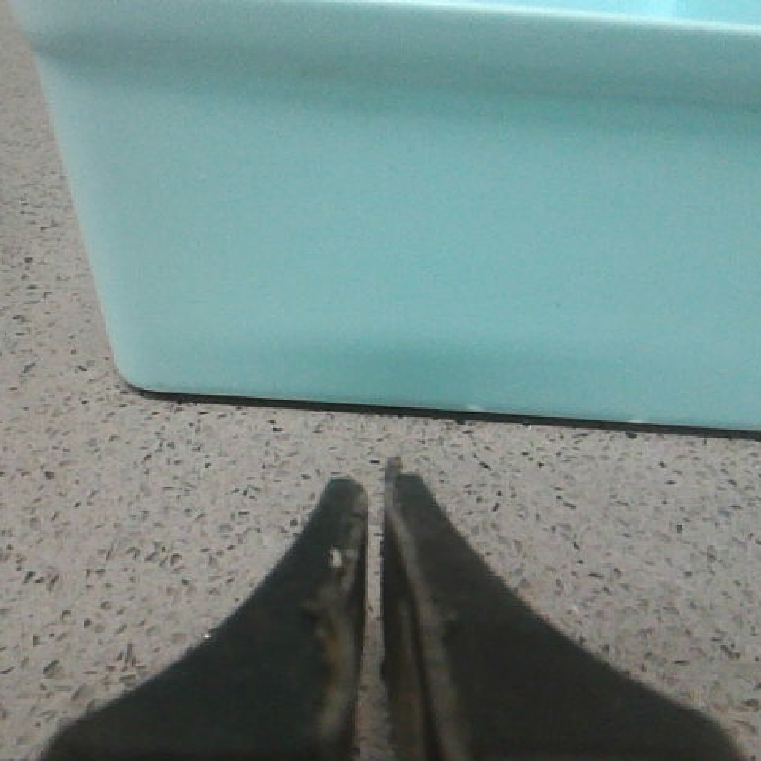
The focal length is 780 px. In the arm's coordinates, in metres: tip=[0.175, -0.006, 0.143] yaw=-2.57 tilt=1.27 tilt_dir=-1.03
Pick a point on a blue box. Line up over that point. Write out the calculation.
Blue box: pixel (500, 208)
Spot straight below the gripper: (340, 709)
Gap right in the image: about 0.023 m
Gap up in the image: about 0.074 m
Image right, in the arm's axes = (cos(yaw), sin(yaw)) = (cos(-2.57), sin(-2.57)) = (-0.841, -0.541)
Image up, in the arm's axes = (-sin(yaw), cos(yaw)) = (0.541, -0.841)
Move = gap right * image right + gap up * image up = 0.023 * (-0.841, -0.541) + 0.074 * (0.541, -0.841) = (0.021, -0.075) m
New position = tip + move = (0.175, -0.006) + (0.021, -0.075) = (0.196, -0.081) m
Distance to move = sqrt(0.021^2 + (-0.075)^2) = 0.078 m
Lined up before the move (within 0.02 m)? 0.078 >= 0.02, so no
